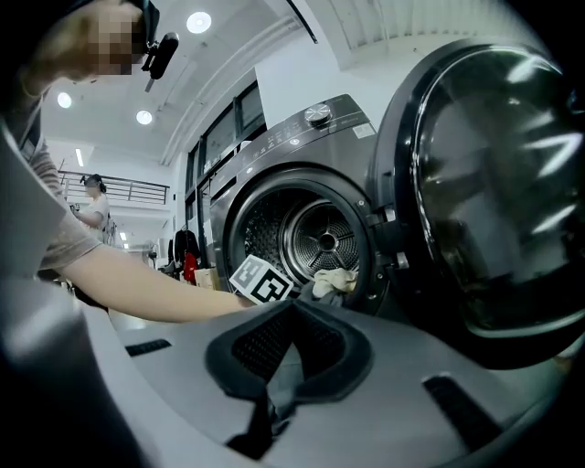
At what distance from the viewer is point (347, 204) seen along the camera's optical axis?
0.258 m

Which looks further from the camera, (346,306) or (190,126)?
(190,126)

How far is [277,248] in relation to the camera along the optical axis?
0.814m

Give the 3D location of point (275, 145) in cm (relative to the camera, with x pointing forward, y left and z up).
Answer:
(32.6, 4.4, 22.7)

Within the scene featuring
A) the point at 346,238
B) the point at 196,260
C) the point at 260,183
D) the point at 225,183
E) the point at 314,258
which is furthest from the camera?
the point at 196,260

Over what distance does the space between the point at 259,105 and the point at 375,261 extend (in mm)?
3485

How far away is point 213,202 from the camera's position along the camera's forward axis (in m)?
0.488

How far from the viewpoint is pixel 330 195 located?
0.277 m

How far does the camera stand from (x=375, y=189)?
18.3 centimetres

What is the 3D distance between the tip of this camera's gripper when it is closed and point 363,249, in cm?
20.0

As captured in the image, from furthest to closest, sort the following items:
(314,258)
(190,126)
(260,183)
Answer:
1. (190,126)
2. (314,258)
3. (260,183)

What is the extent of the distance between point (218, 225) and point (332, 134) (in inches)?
17.36

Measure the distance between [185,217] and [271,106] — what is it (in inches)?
147.05

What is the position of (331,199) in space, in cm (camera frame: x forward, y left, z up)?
(27.8, -8.1, 6.8)

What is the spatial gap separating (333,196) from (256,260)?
19.6 cm

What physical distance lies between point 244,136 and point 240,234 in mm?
2474

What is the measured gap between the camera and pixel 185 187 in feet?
11.639

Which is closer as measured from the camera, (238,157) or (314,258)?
(238,157)

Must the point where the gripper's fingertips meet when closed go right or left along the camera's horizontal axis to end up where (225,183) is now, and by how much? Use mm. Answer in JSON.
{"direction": "left", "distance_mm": 225}

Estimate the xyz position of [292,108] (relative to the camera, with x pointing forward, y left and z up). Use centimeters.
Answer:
(130.6, 0.5, 146.9)

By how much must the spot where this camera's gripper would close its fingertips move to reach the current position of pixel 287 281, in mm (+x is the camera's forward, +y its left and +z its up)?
(126, 2, -33)

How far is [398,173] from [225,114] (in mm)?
4651

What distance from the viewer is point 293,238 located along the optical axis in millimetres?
843

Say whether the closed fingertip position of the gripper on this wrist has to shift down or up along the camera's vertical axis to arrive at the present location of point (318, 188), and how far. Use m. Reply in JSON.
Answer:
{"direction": "up", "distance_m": 0.148}

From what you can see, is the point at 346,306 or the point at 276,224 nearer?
the point at 346,306

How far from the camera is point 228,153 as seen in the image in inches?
91.04

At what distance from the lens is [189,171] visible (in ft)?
11.826
